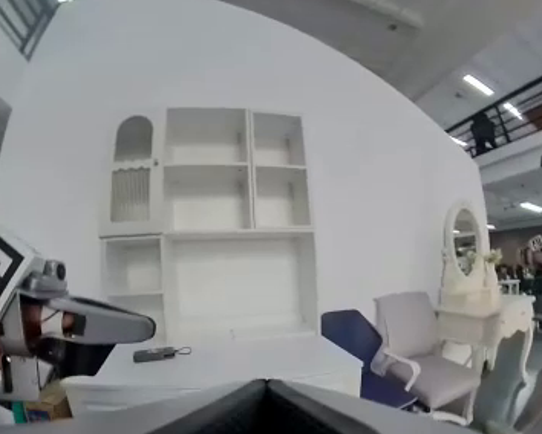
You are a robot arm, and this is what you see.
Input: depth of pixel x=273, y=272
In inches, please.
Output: ~49.4 in
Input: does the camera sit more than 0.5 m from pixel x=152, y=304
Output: yes
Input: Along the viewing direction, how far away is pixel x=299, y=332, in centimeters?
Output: ~102.2 cm
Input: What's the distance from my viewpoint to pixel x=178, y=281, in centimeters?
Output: ~114.0 cm
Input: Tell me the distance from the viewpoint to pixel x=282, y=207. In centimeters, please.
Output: ~135.1 cm
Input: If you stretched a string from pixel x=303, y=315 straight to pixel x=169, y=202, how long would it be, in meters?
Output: ~0.939 m
